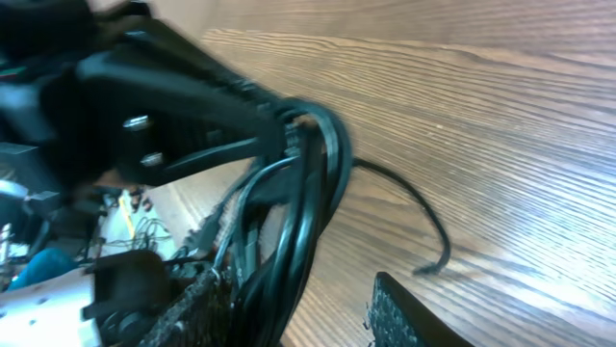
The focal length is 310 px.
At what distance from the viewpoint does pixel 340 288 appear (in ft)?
1.04

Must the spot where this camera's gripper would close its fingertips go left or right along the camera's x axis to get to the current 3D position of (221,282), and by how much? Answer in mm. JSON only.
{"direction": "left", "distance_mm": 22}

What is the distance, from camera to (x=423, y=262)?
0.890 feet

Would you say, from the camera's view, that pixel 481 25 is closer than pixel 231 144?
No

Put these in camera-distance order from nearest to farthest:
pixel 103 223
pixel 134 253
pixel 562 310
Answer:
pixel 562 310 < pixel 134 253 < pixel 103 223

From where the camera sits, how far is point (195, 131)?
138 millimetres

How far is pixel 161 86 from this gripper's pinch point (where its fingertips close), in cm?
9.0

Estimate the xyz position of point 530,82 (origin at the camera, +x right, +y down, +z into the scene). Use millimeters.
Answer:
(186, -74, 256)

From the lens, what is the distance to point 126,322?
29.2cm

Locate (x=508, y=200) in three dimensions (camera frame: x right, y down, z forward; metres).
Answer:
(0.159, 0.023, 0.242)

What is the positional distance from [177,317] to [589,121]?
0.29 metres

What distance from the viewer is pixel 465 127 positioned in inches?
11.08

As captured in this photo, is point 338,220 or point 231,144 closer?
point 231,144

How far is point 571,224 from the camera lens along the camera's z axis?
8.41 inches

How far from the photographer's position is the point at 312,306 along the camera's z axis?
1.096 ft

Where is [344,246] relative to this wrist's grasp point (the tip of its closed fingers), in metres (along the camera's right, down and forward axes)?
(0.041, 0.044, 0.235)

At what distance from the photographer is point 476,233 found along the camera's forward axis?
25.1 centimetres

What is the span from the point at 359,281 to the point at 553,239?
0.16m

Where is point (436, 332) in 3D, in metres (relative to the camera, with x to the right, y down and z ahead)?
(0.025, 0.031, 0.060)

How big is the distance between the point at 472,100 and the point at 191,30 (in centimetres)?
71.7

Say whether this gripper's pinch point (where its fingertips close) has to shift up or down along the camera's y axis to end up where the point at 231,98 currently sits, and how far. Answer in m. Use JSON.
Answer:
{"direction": "up", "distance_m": 0.065}

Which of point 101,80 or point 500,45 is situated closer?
point 101,80

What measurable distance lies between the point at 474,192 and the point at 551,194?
51mm

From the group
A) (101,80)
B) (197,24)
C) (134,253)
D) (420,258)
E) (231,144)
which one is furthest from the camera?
(197,24)

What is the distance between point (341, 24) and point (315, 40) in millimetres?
48

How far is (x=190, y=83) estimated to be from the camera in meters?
0.12

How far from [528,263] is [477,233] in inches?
1.52
